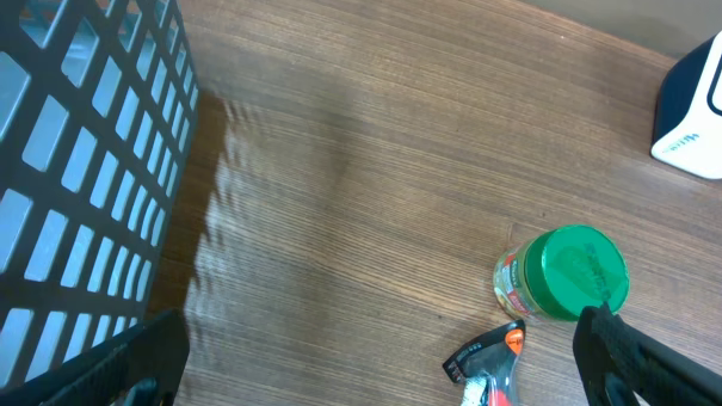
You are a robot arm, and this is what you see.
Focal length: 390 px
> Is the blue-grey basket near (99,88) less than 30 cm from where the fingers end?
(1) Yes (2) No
1
